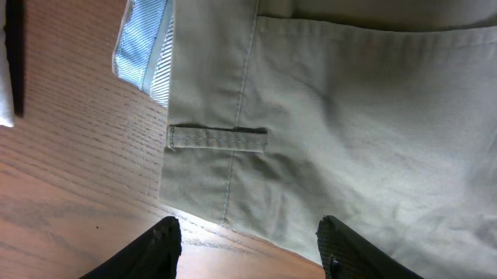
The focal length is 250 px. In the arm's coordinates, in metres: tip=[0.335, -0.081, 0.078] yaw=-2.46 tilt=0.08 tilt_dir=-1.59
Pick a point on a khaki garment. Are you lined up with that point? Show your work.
Khaki garment: at (334, 115)
Going straight down, the gripper lands at: (242, 140)
Offset right in the picture ≈ 0.061 m
Offset up in the picture ≈ 0.019 m
Picture right, in the arm's axes = (cos(yaw), sin(yaw)) = (cos(-2.46), sin(-2.46)) = (-0.777, -0.630)
Picture up, in the arm's axes = (-sin(yaw), cos(yaw)) = (0.630, -0.777)
Move = offset right × picture right + offset up × picture up = 0.061 × (-0.777, -0.630) + 0.019 × (0.630, -0.777) = (-0.035, -0.053) m
New position = tip + move = (0.335, -0.081) + (-0.035, -0.053) = (0.300, -0.134) m
Distance to move = √((-0.035)² + (-0.053)²) = 0.064 m
Lined up (within 0.02 m)? 0.064 ≥ 0.02, so no
